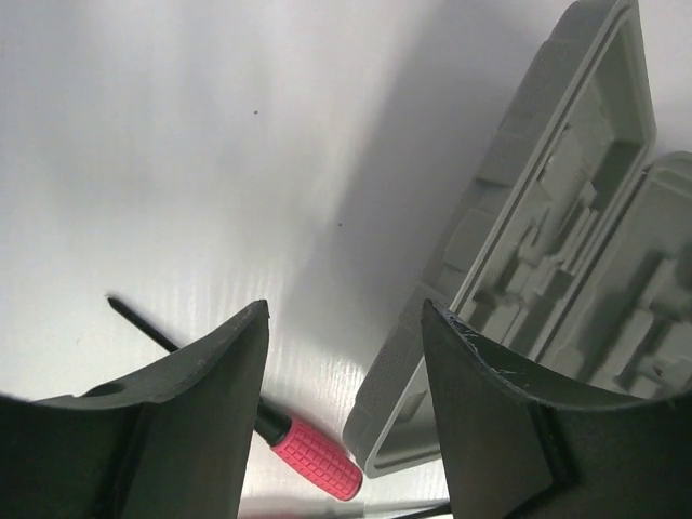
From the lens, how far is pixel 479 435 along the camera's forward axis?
0.283ft

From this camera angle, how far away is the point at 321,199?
0.666 ft

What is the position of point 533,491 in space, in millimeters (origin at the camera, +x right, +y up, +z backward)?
(29, -36, -65)

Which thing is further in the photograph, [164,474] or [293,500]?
[293,500]

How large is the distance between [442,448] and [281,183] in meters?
0.132

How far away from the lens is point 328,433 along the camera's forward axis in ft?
0.774

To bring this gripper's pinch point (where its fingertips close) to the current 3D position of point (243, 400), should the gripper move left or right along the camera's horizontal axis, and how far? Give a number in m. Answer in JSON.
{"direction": "left", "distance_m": 0.027}

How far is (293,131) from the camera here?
7.56 inches

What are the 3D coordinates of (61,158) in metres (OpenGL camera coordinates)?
(-0.120, 0.043, -0.171)

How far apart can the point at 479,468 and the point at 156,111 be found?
17.7 centimetres

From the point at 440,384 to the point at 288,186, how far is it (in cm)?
11.8

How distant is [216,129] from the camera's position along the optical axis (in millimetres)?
184

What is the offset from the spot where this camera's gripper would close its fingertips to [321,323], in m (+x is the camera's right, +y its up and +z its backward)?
(-0.013, -0.015, -0.069)

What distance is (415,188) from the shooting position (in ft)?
0.703

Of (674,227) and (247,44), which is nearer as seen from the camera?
(247,44)

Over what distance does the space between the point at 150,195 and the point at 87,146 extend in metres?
0.031

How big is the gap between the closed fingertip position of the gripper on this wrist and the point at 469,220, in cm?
6.2

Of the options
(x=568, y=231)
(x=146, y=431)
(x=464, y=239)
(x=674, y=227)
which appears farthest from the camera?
(x=674, y=227)

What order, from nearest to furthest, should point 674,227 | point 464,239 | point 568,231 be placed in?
point 464,239 < point 568,231 < point 674,227

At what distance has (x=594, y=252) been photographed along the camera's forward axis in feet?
0.683

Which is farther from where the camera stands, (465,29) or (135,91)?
(465,29)

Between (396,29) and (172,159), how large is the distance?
118mm

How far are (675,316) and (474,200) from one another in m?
0.155

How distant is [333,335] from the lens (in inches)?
8.75

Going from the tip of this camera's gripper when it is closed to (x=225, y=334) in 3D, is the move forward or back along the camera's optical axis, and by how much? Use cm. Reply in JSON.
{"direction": "back", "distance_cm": 3.8}

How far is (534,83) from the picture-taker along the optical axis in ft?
0.511

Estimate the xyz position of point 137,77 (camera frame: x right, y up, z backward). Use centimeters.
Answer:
(-8.8, 7.6, -17.1)
